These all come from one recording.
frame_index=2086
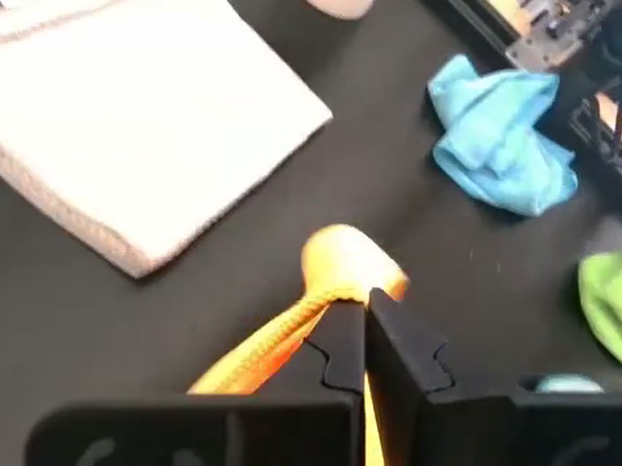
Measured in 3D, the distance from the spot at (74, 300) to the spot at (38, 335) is 2.4 centimetres.
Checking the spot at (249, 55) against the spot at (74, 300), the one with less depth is the spot at (74, 300).
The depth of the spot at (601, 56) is 43.9 centimetres.
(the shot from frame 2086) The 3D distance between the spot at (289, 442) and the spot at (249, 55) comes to 35.4 centimetres.
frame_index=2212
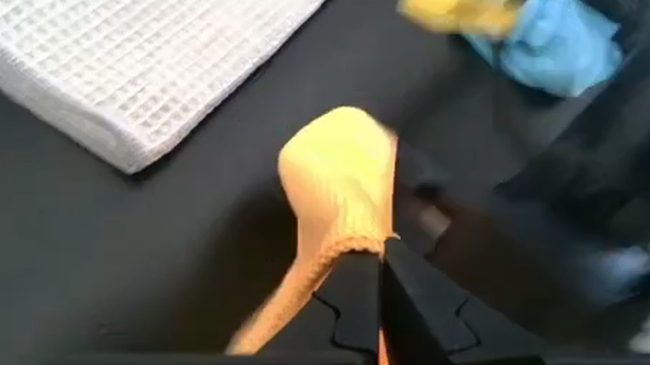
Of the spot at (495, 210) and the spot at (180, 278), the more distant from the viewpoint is the spot at (180, 278).
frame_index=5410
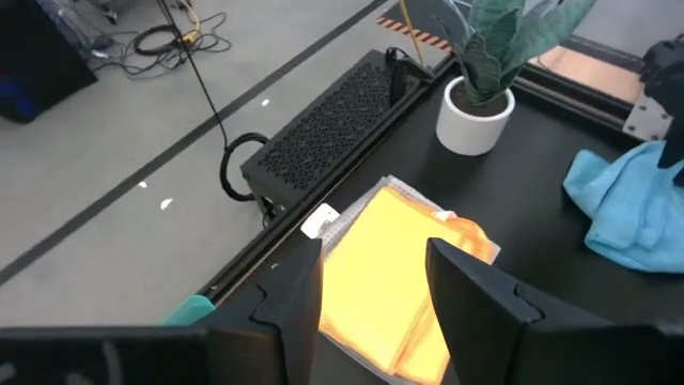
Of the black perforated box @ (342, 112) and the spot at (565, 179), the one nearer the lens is the spot at (565, 179).
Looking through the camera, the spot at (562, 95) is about 56.4 centimetres away.
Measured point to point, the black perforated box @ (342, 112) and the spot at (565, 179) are 61.2 centimetres apart.
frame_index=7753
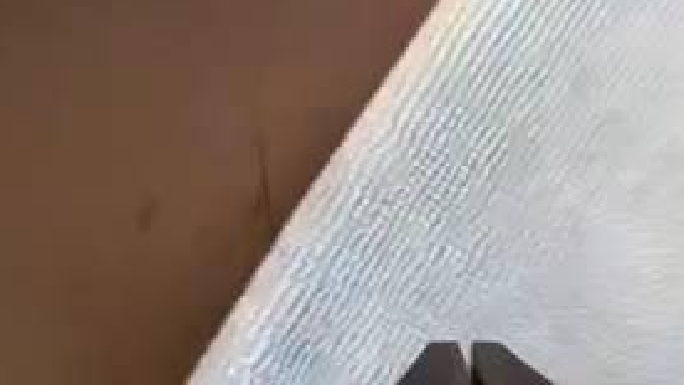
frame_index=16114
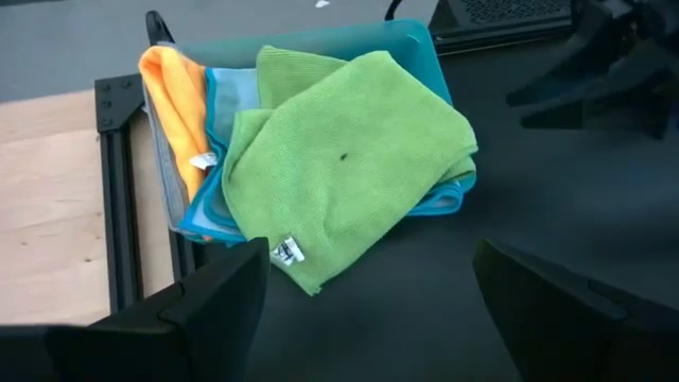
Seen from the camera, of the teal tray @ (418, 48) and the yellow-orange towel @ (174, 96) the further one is the teal tray.
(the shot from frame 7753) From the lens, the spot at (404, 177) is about 14.7 centimetres away.
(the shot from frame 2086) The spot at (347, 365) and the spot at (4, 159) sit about 26.5 centimetres from each other.
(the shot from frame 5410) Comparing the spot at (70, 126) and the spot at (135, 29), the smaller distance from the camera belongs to the spot at (70, 126).
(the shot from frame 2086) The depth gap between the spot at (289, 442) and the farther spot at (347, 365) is 3.0 centimetres.
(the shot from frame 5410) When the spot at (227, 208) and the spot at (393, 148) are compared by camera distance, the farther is the spot at (227, 208).
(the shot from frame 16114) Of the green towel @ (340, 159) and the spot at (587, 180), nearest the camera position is the green towel @ (340, 159).
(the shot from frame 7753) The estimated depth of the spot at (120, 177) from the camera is 15.0 centimetres.
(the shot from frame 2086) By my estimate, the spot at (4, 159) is 24.7 centimetres from the camera.
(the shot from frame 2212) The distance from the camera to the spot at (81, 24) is 24.1 centimetres.
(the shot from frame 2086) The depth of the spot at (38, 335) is 22.1 centimetres.
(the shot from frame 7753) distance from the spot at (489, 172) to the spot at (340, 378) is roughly 4.6 centimetres
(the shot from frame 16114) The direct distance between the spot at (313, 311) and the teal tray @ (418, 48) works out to 28.0 centimetres.
